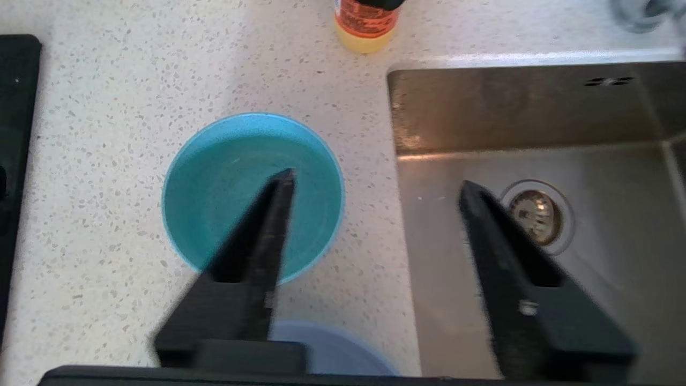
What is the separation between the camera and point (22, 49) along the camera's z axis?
0.888 feet

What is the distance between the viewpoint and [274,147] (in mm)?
244

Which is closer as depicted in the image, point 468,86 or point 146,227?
point 146,227

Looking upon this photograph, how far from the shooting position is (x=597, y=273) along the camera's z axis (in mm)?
501

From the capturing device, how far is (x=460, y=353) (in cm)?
45.9

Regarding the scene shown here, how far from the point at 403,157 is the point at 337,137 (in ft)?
0.803

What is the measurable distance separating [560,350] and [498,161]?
503mm

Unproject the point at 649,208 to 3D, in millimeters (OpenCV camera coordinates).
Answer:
(470, 15, 532)

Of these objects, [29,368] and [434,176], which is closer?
[29,368]

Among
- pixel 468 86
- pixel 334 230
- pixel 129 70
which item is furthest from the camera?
pixel 468 86

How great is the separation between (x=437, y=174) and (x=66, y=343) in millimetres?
449

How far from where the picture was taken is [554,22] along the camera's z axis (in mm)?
332

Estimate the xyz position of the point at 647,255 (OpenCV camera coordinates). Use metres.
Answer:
(0.450, 0.084, 0.513)

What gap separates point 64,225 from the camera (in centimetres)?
24.3

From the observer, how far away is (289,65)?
0.294 metres

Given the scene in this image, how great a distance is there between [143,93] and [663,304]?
27.39 inches

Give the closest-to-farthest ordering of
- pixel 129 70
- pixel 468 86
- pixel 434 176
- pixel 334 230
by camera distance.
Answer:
pixel 334 230 → pixel 129 70 → pixel 468 86 → pixel 434 176

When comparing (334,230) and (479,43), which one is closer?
(334,230)

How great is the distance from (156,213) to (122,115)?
0.276 ft

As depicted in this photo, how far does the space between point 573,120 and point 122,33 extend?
0.515 meters

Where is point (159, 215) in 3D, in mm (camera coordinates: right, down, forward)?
(-134, 12, 252)

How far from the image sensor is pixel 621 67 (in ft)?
1.150

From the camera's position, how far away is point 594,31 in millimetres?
332
